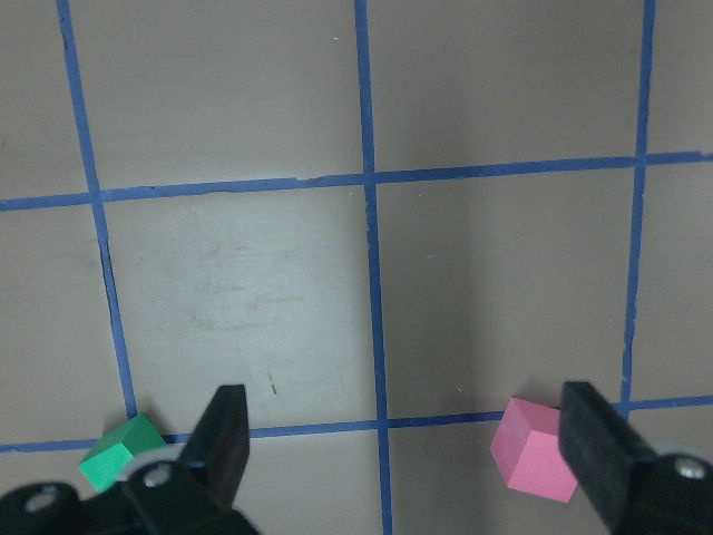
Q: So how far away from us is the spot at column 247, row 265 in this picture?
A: 47.1 cm
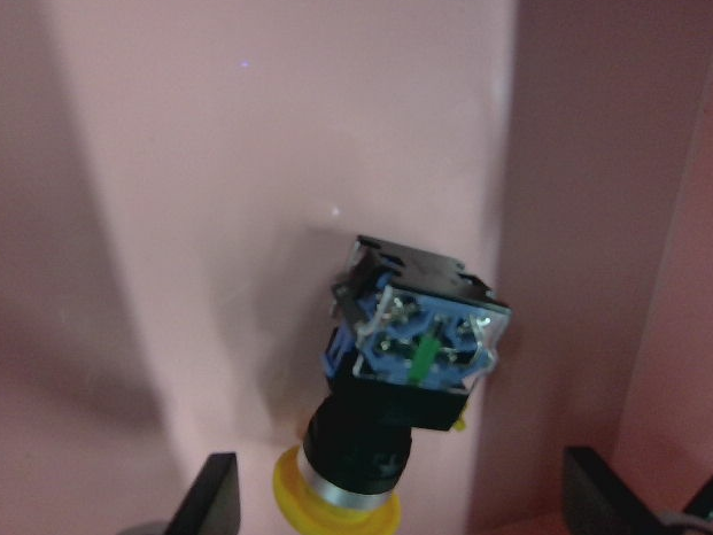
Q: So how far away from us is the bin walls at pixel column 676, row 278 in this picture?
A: 16.5 cm
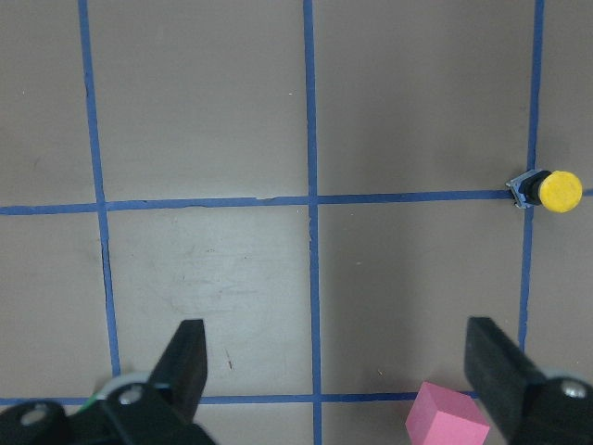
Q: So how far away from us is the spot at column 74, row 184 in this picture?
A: 48.8 cm
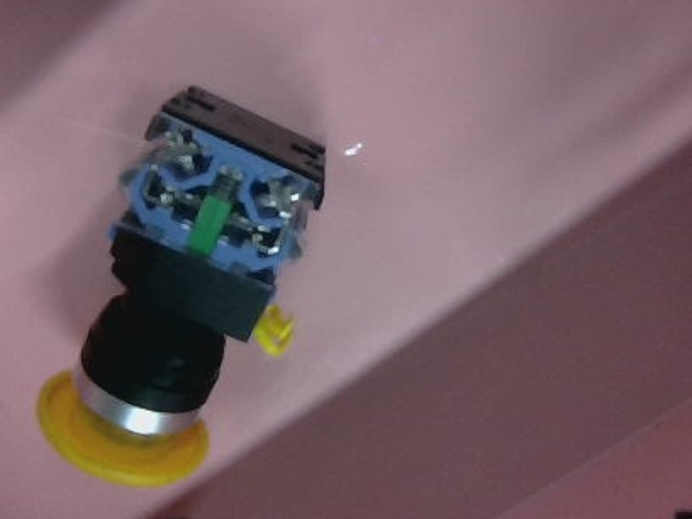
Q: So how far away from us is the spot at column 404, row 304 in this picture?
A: 18.8 cm
